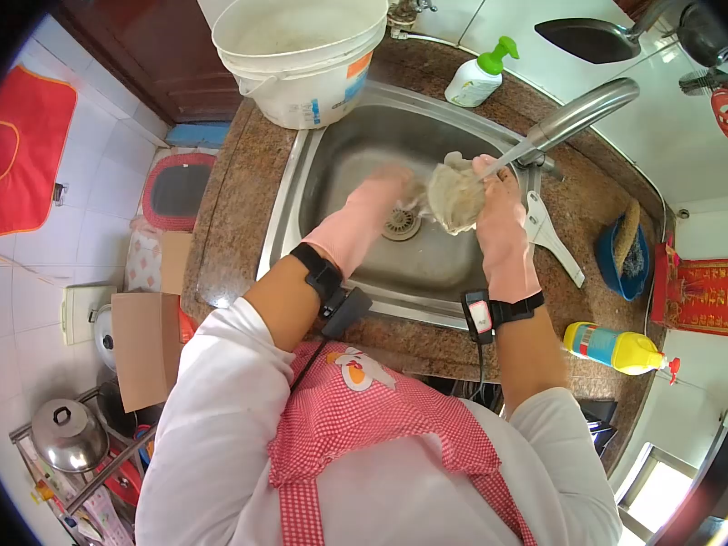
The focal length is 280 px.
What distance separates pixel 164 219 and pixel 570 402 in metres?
1.671

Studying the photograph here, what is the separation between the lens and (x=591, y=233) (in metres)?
0.462

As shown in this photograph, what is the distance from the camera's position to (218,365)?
19.1 cm

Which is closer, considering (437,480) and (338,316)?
(437,480)

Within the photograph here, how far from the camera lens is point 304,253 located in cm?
30.3

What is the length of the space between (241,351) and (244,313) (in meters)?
0.046

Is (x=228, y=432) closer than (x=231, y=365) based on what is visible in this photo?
Yes

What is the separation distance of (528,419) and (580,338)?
0.918 ft

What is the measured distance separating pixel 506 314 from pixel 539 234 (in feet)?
0.773

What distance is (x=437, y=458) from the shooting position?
16.4cm

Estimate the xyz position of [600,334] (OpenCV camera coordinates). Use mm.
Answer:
(415, 104, 348)

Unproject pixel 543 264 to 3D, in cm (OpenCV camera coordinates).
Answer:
(33.9, -1.9, 44.8)

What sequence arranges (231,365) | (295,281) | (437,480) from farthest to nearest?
(295,281), (231,365), (437,480)

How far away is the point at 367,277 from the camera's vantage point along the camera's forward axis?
621 millimetres

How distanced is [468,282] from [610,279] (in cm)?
33.6

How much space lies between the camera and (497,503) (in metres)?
0.136

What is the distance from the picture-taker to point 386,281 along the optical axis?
610mm

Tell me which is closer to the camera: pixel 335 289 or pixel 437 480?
pixel 437 480

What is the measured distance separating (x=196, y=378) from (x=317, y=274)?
16.1 cm

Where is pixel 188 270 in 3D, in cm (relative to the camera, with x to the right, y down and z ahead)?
(-28.6, -0.6, 38.8)

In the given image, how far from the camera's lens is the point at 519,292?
287 millimetres

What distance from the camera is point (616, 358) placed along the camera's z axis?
29.8 cm

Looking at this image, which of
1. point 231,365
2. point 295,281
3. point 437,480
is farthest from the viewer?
point 295,281
